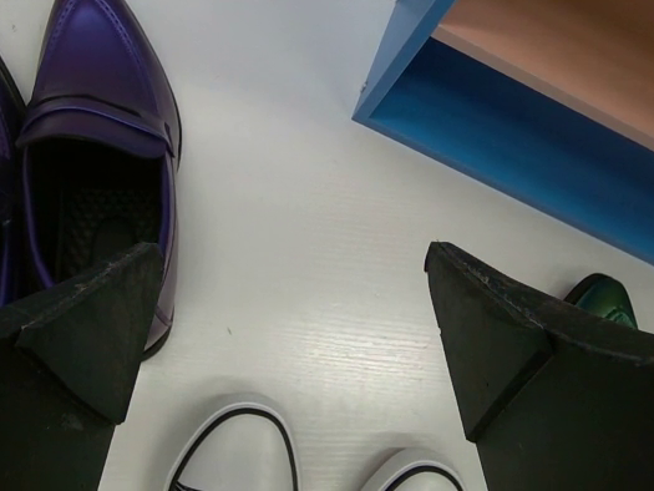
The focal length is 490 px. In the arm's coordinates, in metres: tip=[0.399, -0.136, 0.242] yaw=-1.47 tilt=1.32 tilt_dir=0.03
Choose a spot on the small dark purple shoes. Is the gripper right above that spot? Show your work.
Small dark purple shoes: pixel (97, 130)
Spot straight below the gripper: (217, 347)
Offset right in the image ~ -0.088 m
Offset up in the image ~ 0.110 m
Image right, in the arm's axes = (cos(yaw), sin(yaw)) = (cos(-1.47), sin(-1.47)) = (0.101, -0.995)
Image up, in the arm's axes = (-sin(yaw), cos(yaw)) = (0.995, 0.101)
Move = offset right * image right + offset up * image up = -0.088 * (0.101, -0.995) + 0.110 * (0.995, 0.101) = (0.101, 0.099) m
Goal = tip + move = (0.399, -0.136) + (0.101, 0.099) = (0.500, -0.037) m
Distance to move = sqrt(0.101**2 + 0.099**2) = 0.141 m
Lined up (within 0.02 m)? 0.141 >= 0.02, so no
